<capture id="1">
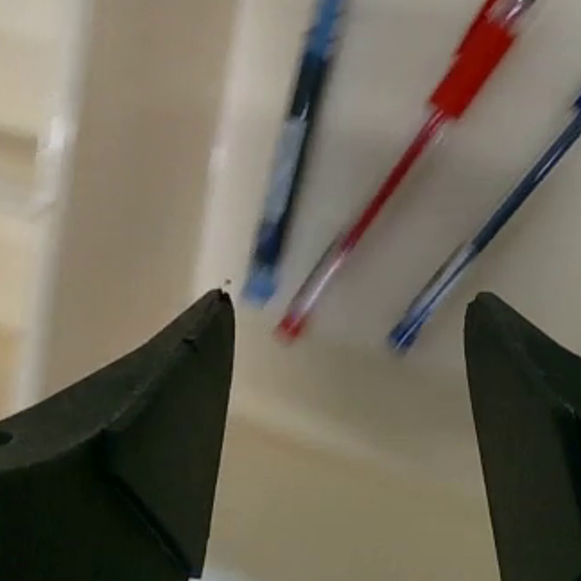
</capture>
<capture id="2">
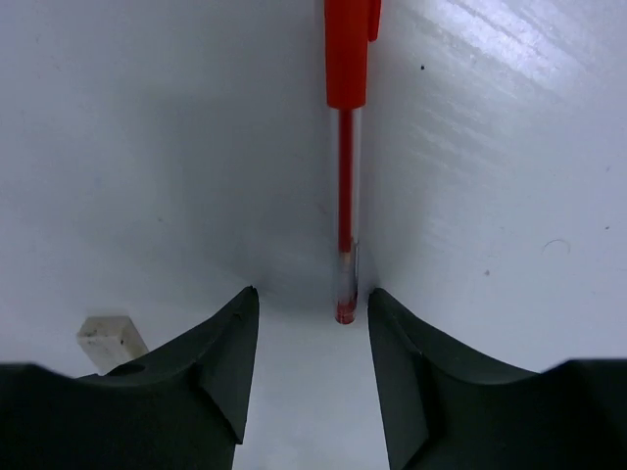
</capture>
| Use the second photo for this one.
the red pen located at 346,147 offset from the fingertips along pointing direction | 1.0 cm. |
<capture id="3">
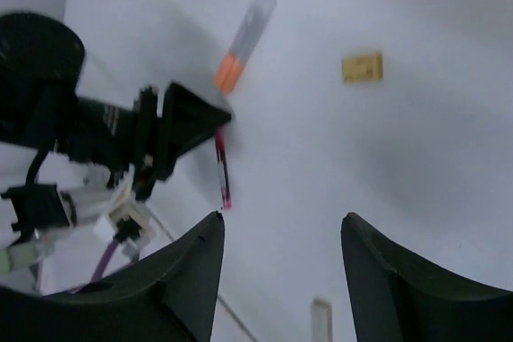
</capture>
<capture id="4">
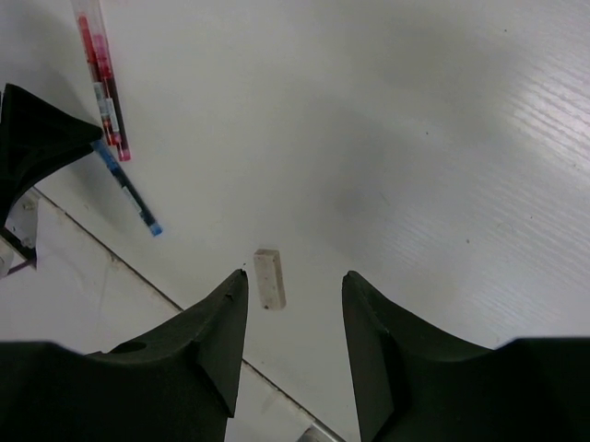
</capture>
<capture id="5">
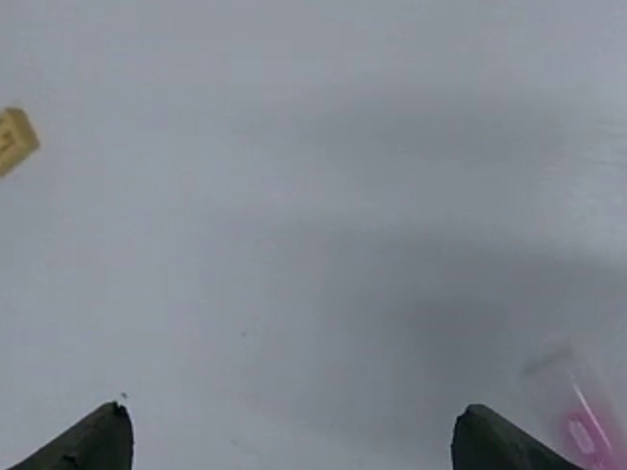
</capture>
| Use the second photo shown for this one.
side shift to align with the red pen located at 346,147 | Right: 1.0 cm. |
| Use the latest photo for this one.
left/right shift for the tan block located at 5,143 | Left: 14.7 cm. |
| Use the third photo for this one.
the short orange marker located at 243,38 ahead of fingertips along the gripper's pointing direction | 26.9 cm. |
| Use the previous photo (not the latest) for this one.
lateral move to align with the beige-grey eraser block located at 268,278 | Left: 2.5 cm. |
